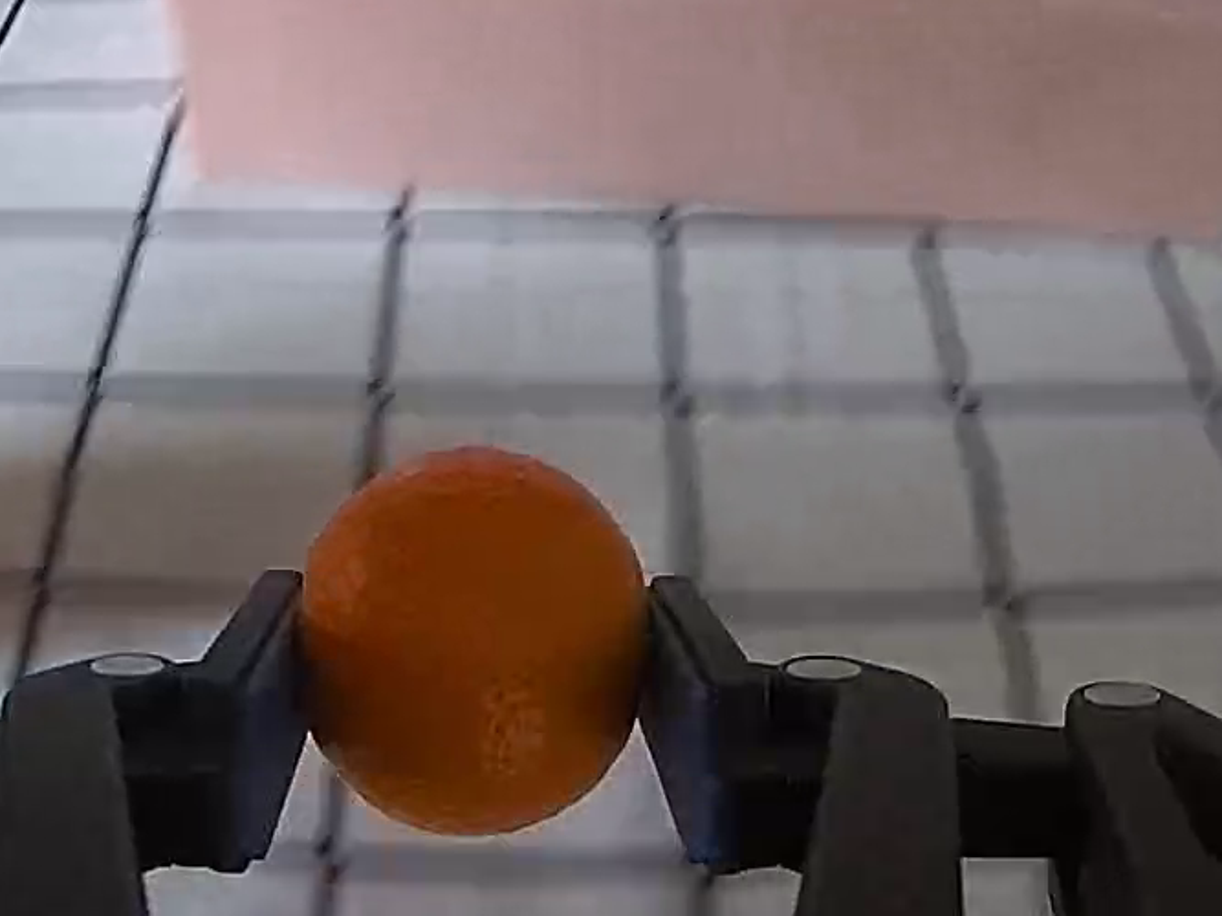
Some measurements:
Measured from the camera, the closer of the pink box at [632, 26] and the mandarin at [469, 598] is the mandarin.
As the crow flies, the pink box at [632, 26] to the mandarin at [469, 598] is five inches.
